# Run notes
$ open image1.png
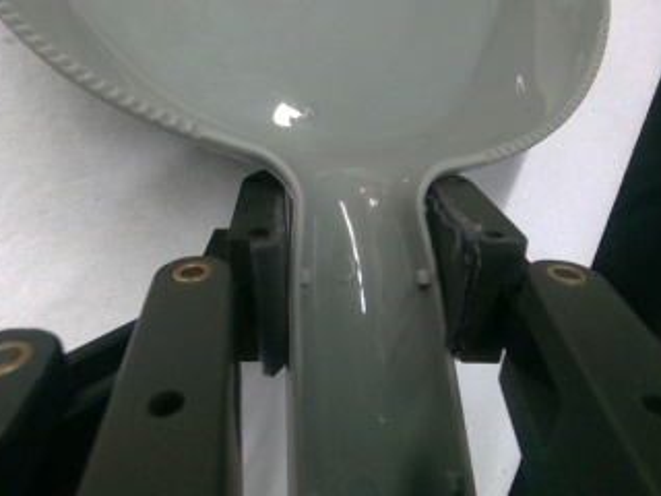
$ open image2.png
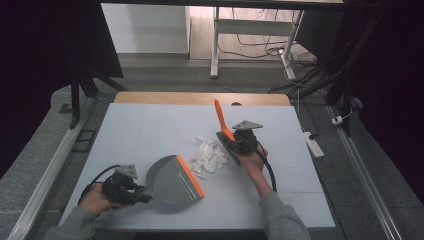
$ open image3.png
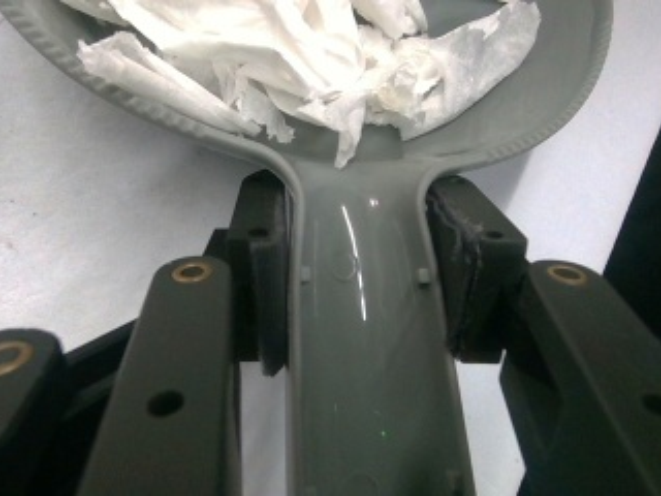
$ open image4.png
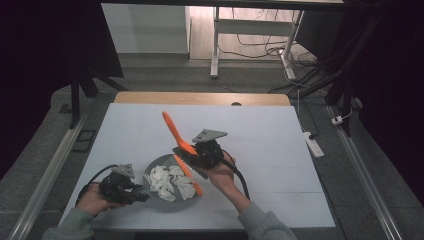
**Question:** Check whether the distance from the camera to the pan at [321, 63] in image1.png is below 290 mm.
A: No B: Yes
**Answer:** B

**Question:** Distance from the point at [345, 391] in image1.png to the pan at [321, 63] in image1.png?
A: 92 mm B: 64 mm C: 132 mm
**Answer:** A

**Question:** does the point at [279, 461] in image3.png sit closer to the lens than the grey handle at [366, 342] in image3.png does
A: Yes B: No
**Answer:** B

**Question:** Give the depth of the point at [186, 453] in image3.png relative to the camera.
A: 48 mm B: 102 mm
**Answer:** A

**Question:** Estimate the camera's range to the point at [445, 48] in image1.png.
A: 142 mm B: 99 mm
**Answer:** A

